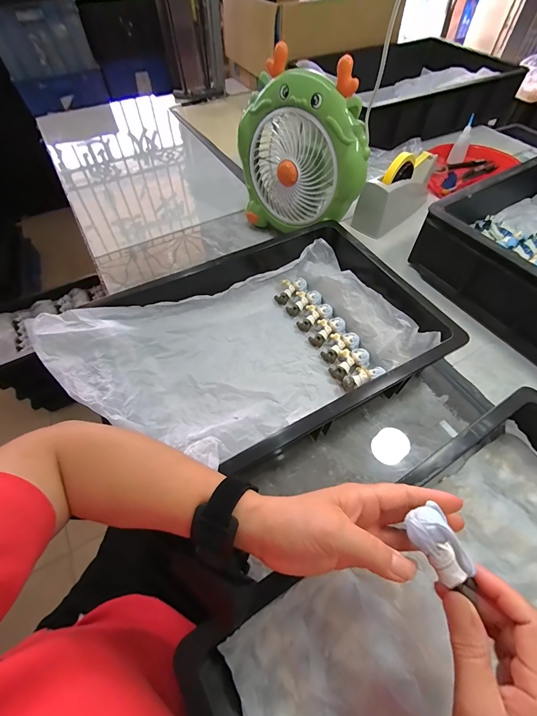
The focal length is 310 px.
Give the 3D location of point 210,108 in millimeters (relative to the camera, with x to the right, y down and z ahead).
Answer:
(-229, -981, 1210)

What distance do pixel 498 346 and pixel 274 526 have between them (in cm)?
49.3

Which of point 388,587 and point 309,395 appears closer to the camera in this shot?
point 388,587

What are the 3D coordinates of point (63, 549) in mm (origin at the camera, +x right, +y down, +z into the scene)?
(-690, 644, 1033)

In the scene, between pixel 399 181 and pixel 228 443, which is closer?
pixel 228 443

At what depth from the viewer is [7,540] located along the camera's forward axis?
202 millimetres

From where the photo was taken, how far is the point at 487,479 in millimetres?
362

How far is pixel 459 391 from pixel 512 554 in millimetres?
211

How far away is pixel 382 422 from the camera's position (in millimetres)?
428

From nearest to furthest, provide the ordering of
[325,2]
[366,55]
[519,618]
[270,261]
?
[519,618] < [270,261] < [325,2] < [366,55]

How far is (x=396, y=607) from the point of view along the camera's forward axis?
293mm

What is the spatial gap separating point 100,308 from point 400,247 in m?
0.577

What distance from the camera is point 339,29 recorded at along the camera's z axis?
975 millimetres

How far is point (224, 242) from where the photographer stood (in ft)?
2.244

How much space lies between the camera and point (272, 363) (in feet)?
1.526

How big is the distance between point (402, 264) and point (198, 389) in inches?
18.55

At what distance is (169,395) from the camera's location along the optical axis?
41.8cm

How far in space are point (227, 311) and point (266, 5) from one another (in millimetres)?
1140

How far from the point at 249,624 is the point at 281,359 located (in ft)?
1.020

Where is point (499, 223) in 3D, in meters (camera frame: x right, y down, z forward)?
(0.443, -0.258, 0.590)

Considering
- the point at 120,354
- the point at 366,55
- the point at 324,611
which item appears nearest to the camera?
the point at 324,611

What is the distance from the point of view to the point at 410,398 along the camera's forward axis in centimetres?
45.1

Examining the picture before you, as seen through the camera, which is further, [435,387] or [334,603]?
[435,387]
